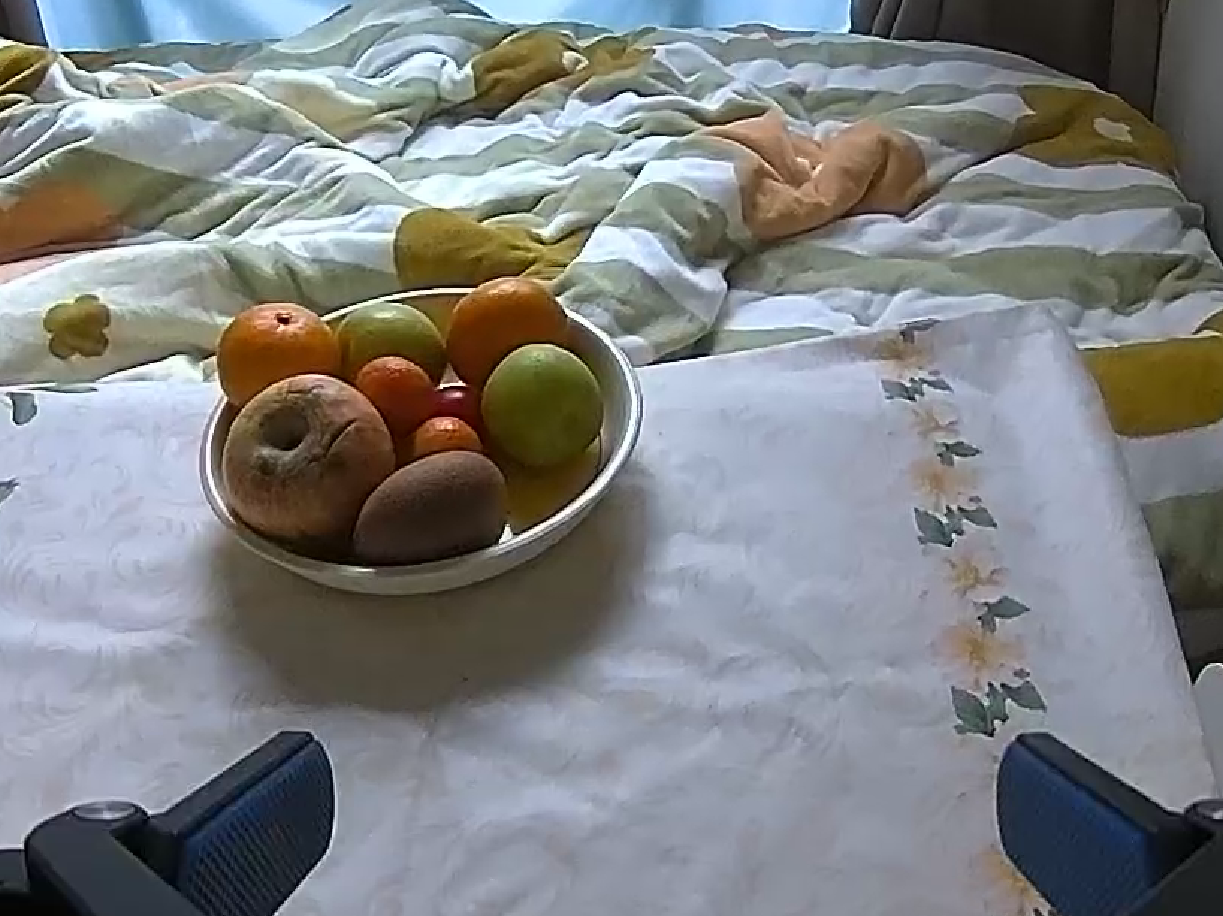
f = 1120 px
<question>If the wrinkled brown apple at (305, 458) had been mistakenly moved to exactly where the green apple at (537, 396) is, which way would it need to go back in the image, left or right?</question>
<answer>Left</answer>
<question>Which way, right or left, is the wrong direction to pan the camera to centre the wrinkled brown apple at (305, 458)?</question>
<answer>Right</answer>
